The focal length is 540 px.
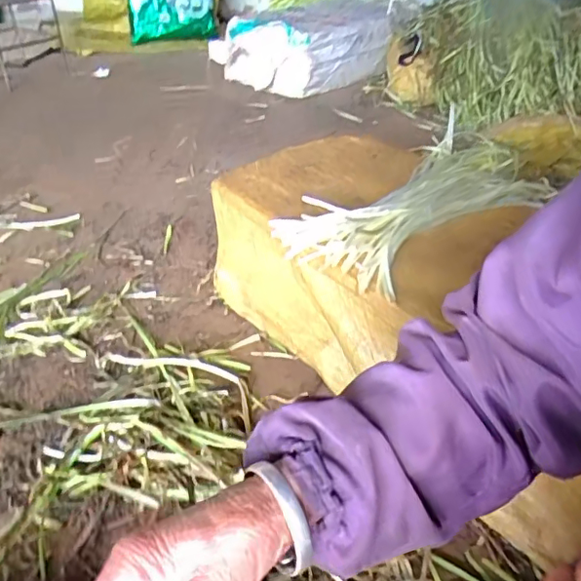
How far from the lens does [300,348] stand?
762 millimetres

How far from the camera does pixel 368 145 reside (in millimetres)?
931

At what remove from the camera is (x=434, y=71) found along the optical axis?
5.229ft

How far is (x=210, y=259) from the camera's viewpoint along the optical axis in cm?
96.5

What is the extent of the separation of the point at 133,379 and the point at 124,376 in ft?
0.057

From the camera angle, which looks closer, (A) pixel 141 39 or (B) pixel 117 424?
(B) pixel 117 424

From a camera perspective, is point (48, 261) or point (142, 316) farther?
point (48, 261)

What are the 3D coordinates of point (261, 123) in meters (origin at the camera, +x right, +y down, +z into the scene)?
(-0.079, -0.457, 1.486)

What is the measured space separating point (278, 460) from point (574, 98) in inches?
55.46

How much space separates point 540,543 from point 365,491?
0.369m

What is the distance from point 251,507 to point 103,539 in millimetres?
376

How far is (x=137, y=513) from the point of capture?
0.584 m

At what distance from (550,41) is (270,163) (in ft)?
3.338

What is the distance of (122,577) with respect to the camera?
0.797 ft

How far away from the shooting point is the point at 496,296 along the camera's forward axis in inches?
12.75

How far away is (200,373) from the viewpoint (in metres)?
0.747

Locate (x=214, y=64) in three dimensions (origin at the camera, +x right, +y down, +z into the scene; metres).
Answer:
(-0.241, -0.720, 1.737)

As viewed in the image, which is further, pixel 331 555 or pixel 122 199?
pixel 122 199

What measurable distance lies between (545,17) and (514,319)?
1.449 meters

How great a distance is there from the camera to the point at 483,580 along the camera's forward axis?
545mm

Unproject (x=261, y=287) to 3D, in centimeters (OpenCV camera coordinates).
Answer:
(-4.2, -0.5, 79.3)

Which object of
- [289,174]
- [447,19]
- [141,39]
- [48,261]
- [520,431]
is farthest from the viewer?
[141,39]

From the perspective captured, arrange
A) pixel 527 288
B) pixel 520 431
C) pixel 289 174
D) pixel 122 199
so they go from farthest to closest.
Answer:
1. pixel 122 199
2. pixel 289 174
3. pixel 520 431
4. pixel 527 288
